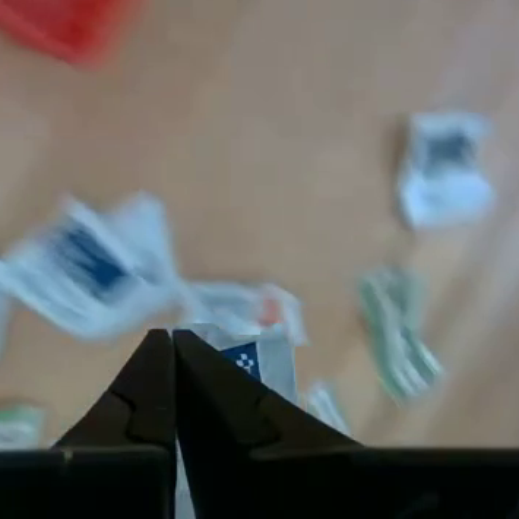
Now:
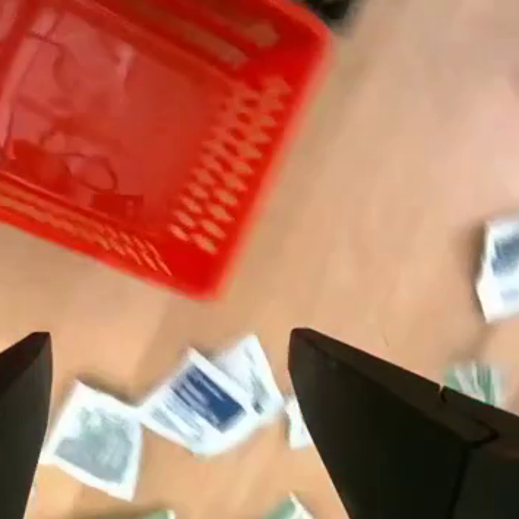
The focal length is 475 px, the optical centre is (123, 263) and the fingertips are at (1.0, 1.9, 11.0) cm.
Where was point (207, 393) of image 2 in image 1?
[90, 257]
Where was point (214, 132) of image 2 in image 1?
out of view
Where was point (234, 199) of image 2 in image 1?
out of view
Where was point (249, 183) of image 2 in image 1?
out of view
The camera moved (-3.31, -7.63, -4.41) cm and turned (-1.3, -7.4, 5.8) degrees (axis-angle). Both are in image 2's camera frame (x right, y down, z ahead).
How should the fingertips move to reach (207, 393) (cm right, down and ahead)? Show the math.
Match in image 1: (90, 257)
Lens distortion: small
Corrected for the turn = (90, 257) rotated by (1.3, 7.4, -5.8) degrees = (150, 246)
Disparity in y = 246 - 393 = -147 px
Pixels from centre = 246 - 263 = -17 px
Depth = (focal length * move down - pixels from centre * move ahead) / disparity = (475 * (-7.63) - (-17) * (-4.41)) / (-147) = (-3624.25 - 74.97) / (-147) = -3699.22 / (-147) = 25.2 cm
Right of the camera = (x - centre x) * depth / focal length = (207 - 123) * 25.2 / 475 = 4.5 cm
Down from the camera = (y - centre y) * depth / focal length = (393 - 263) * 25.2 / 475 = 6.9 cm
Offset = (right, down, depth) - fingertips = (4.5, 6.9, 25.2) - (1.0, 1.9, 11.0) = (3.5, 5.0, 14.2) cm
Between the fingers? no
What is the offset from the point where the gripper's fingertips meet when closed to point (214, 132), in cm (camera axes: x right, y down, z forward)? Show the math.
Match in image 1: out of view, so can't triangulate
Depth ~ 22.2 cm
Right of the camera = (x - centre x) * depth / focal length = (214 - 123) * 22.2 / 475 = 4.3 cm
Down from the camera = (y - centre y) * depth / focal length = (132 - 263) * 22.2 / 475 = -6.1 cm
Offset = (right, down, depth) - fingertips = (4.3, -6.1, 22.2) - (1.0, 1.9, 11.0) = (3.3, -8.0, 11.2) cm
Between the fingers? no
